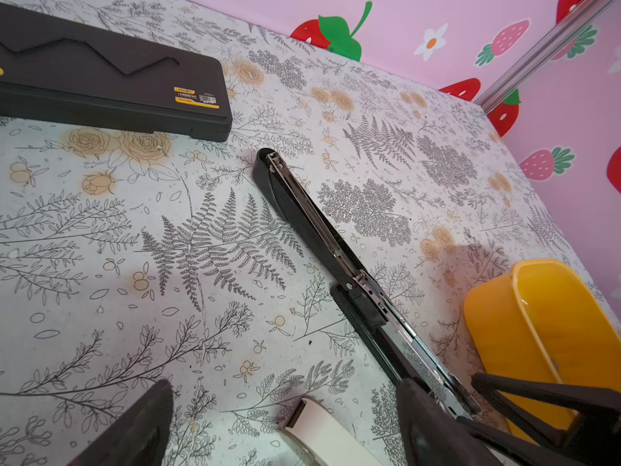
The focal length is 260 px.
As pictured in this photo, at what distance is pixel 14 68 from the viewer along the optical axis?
0.566 feet

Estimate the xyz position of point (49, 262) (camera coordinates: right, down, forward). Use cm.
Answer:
(-17.0, 1.8, 15.4)

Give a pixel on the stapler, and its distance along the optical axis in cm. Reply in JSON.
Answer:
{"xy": [312, 218], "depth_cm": 24.0}

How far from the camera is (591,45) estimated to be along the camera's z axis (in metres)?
0.596

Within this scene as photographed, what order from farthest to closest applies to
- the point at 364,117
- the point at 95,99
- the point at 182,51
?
1. the point at 364,117
2. the point at 182,51
3. the point at 95,99

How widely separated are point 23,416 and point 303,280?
19.3cm

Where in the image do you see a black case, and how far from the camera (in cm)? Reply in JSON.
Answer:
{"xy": [86, 80], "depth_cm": 19.6}

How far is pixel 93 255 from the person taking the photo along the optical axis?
167 mm

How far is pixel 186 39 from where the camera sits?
0.309 metres

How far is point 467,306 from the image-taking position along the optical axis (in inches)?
12.08

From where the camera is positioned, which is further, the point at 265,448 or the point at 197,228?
the point at 197,228

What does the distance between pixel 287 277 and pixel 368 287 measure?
0.072m

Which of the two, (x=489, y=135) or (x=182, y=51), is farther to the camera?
(x=489, y=135)

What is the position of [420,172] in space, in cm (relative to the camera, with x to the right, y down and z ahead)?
(16.5, -8.5, 42.0)

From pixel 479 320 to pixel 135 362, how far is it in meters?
0.318

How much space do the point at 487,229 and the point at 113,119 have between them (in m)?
0.503

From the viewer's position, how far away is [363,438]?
20.0 cm

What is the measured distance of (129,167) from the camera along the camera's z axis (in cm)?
20.7

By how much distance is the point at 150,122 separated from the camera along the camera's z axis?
220 millimetres
